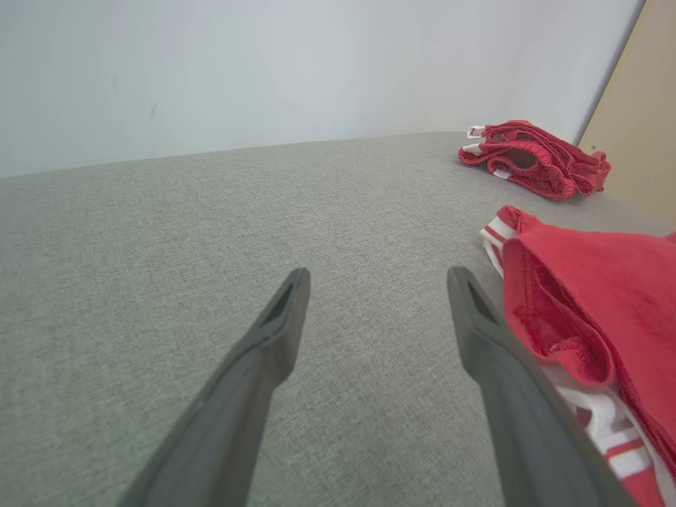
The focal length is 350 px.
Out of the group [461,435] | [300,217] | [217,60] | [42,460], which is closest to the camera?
[42,460]

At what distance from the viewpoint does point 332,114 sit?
1.984 ft

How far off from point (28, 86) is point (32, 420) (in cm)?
43.0

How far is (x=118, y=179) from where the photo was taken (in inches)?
10.86

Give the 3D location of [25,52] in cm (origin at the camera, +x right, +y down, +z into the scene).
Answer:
(-32.9, -21.3, 37.8)

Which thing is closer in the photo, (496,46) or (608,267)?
(608,267)

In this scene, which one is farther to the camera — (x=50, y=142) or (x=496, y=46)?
(x=496, y=46)

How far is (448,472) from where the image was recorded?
0.122 meters

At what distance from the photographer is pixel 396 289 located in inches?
7.68

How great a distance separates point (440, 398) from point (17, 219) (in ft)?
0.853

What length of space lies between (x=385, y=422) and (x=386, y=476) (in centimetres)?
2.0

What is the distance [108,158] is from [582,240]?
1.752 ft

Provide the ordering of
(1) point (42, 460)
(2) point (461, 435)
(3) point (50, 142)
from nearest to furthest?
(1) point (42, 460) → (2) point (461, 435) → (3) point (50, 142)

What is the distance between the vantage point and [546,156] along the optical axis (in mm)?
325

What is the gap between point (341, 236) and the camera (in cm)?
23.0

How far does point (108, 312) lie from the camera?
0.160 m

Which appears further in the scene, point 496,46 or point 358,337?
point 496,46

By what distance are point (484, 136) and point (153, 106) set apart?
41.8 cm

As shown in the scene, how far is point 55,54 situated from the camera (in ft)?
1.285

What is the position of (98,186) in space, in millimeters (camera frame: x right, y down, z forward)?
(-172, -48, 261)

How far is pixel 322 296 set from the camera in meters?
0.184

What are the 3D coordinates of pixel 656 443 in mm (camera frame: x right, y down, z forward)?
(142, 85, 127)

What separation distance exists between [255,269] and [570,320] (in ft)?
0.568
